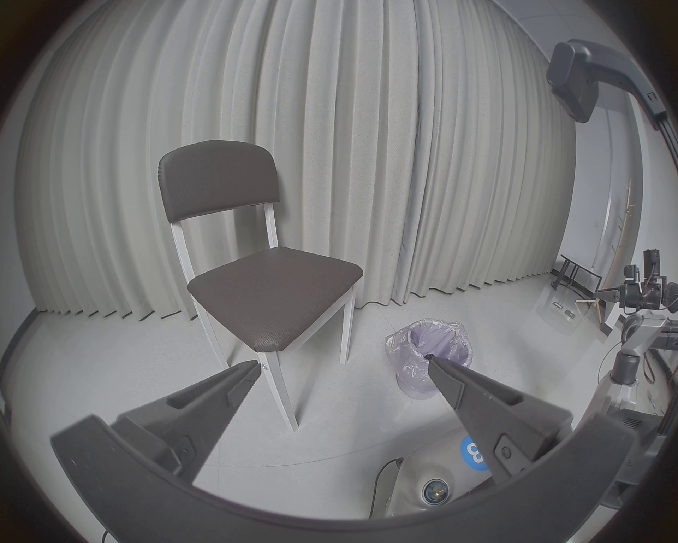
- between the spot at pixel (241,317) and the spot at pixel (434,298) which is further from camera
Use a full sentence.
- Given the spot at pixel (241,317) and the spot at pixel (434,298), the farther one from the lens is the spot at pixel (434,298).
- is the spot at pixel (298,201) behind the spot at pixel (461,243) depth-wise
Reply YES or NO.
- NO
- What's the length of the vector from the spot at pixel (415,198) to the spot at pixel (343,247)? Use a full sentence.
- In the real scene, the spot at pixel (415,198) and the spot at pixel (343,247) are separated by 448 millimeters, point to point.
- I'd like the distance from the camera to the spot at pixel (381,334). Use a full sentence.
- From where the picture was taken, the spot at pixel (381,334) is about 891 millimeters away.
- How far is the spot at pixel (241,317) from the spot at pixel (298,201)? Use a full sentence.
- The distance from the spot at pixel (241,317) to the spot at pixel (298,201) is 627 millimeters.
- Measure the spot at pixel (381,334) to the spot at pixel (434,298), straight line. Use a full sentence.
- As the crow flies, the spot at pixel (381,334) to the spot at pixel (434,298) is 578 millimeters.
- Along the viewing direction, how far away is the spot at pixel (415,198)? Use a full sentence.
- The spot at pixel (415,198) has a depth from the camera of 827 millimeters.
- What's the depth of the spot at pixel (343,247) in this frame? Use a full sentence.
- The spot at pixel (343,247) has a depth from the camera of 957 millimeters.
